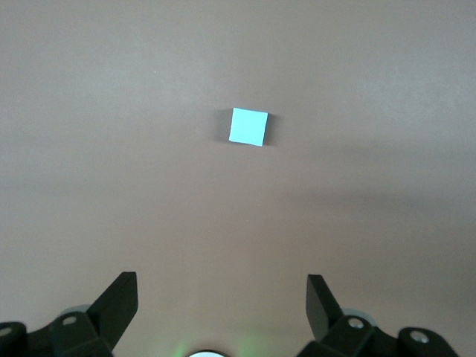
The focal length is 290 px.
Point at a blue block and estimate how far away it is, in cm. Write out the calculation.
Pixel: (248, 123)
Edges: (231, 124), (264, 129)
Apparent size = sqrt((264 - 231)^2 + (129 - 124)^2) = 33 px
Physical size: about 5.9 cm
Distance = focal length * physical size / apparent size = 290 * 5.9 / 33 = 51.8 cm
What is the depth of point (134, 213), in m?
0.61
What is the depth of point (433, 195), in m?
0.57
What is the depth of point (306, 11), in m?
0.51
